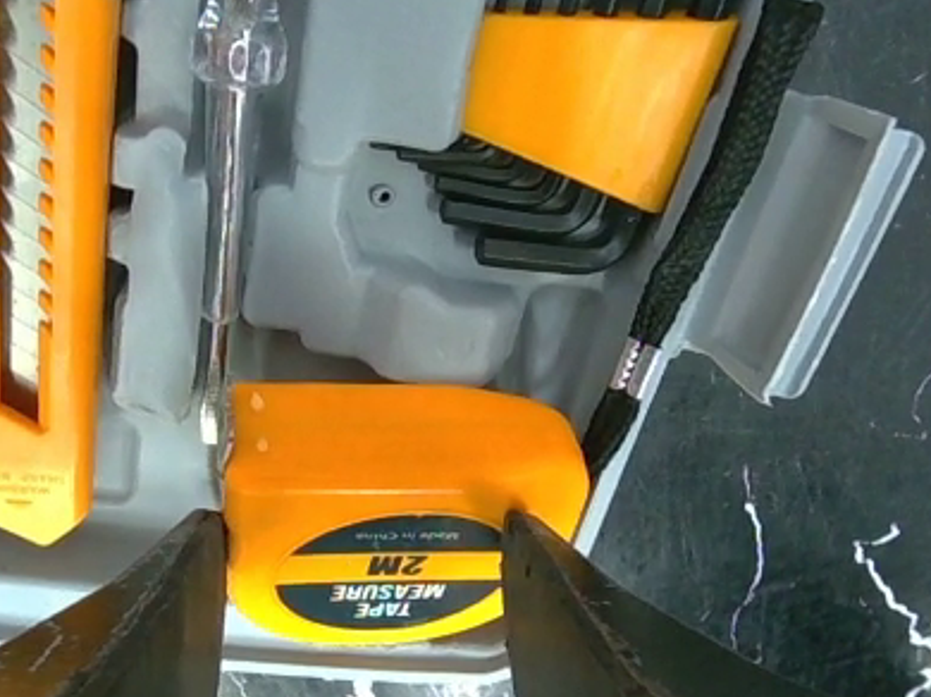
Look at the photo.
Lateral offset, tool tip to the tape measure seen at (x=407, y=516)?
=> 0.6 centimetres to the right
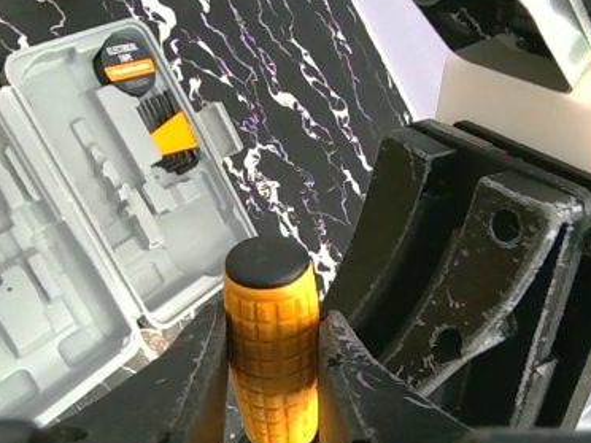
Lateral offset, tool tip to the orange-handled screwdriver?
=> 0.1 centimetres to the right
